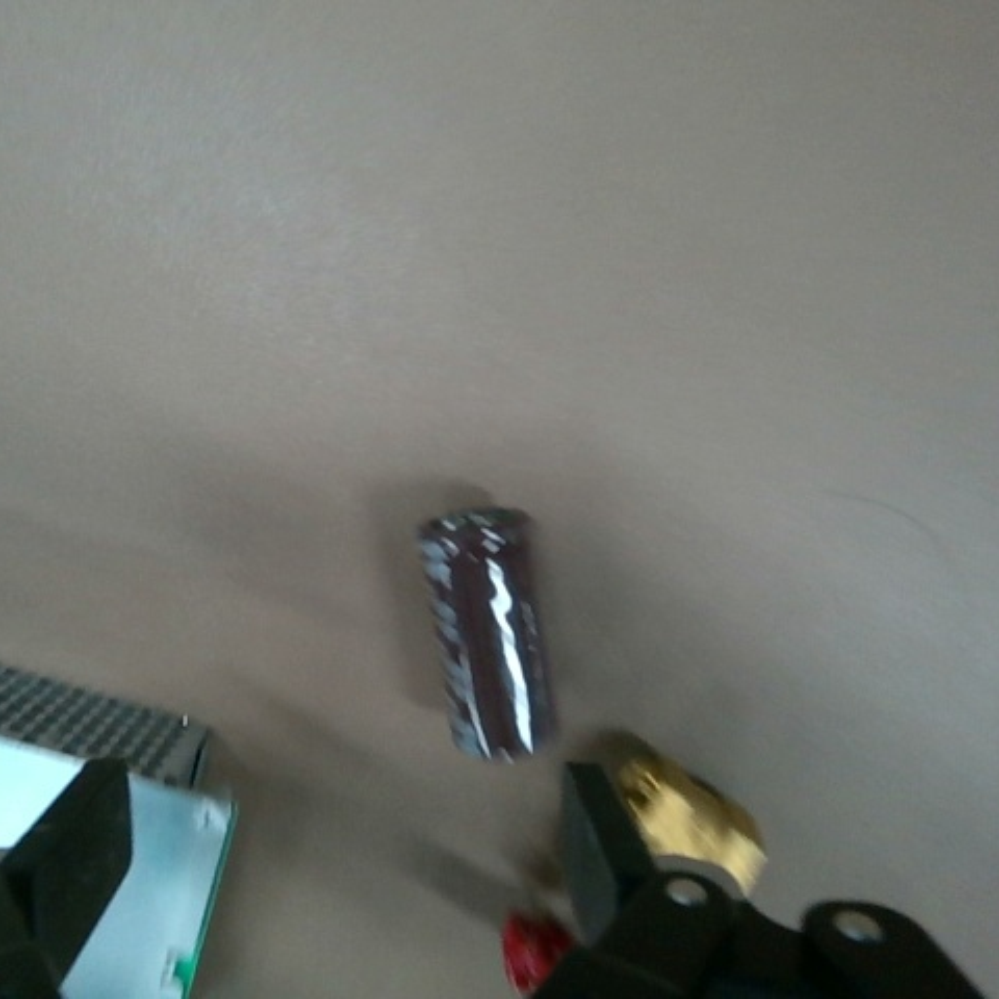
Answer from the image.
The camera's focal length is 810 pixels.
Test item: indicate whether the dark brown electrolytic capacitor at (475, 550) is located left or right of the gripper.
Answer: right
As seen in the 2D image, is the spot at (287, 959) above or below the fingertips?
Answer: below
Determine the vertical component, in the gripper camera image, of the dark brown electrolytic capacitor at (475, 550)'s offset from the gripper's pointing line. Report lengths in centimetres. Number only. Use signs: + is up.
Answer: 4.8
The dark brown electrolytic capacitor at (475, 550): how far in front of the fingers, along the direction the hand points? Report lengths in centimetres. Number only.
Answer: 4.5
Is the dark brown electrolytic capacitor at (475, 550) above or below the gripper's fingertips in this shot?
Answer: above
